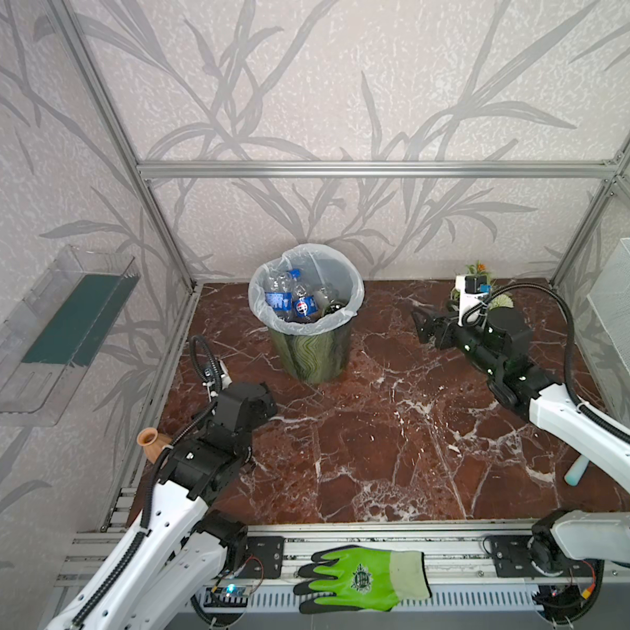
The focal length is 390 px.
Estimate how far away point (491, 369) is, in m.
0.648
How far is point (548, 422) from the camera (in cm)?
55.9
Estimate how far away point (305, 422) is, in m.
0.939
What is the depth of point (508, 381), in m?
0.607
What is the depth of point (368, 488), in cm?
83.6
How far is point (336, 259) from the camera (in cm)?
90.3
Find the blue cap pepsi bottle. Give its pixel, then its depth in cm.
(305, 306), 91.7 cm
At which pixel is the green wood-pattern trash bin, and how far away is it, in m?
(318, 358), 0.904 m
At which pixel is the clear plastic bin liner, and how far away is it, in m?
(319, 264), 0.946 m
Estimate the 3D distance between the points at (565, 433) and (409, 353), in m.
0.548
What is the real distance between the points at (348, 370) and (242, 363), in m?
0.287
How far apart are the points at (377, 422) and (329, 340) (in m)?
0.245
